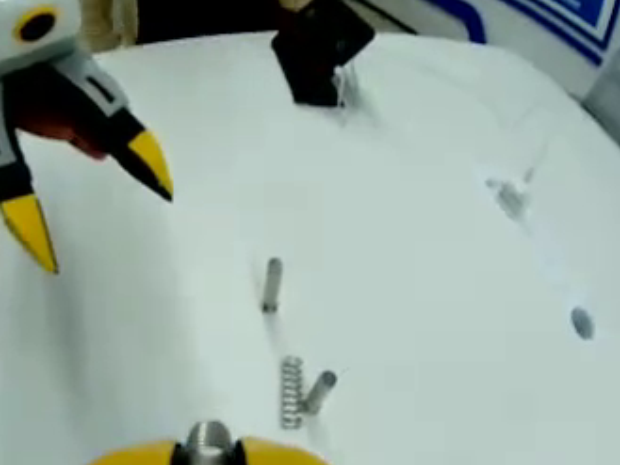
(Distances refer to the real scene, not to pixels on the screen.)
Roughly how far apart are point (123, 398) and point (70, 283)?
0.395ft

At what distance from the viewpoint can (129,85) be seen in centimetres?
52.5

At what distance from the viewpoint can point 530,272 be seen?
0.40 m

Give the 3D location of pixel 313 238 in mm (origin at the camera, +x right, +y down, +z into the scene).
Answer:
(4, 5, 375)

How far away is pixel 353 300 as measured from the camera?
1.108 ft

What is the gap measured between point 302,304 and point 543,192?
41.2 cm

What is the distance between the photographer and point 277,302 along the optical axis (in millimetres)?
313

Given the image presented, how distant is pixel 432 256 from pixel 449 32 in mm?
2809

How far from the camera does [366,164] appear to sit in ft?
1.52

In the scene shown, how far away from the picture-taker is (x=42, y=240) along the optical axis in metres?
0.18

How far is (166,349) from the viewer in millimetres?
278

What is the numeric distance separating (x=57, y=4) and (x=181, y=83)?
40.3 cm

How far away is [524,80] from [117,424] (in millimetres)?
1016

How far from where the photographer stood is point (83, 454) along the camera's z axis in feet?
0.69

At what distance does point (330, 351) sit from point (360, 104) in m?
0.38

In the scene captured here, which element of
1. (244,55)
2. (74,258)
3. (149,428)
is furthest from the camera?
(244,55)

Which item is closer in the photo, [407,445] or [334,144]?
[407,445]

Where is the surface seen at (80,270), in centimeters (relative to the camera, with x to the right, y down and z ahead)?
(-20.2, 3.3, 30.7)

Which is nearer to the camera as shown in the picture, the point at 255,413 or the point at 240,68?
the point at 255,413

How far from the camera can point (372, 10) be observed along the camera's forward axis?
10.773 ft

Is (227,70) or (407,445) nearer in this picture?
(407,445)

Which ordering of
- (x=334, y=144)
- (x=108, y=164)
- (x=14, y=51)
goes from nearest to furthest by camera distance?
(x=14, y=51), (x=108, y=164), (x=334, y=144)

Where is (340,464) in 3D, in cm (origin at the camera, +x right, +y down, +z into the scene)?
(3.0, 16.0, 24.6)
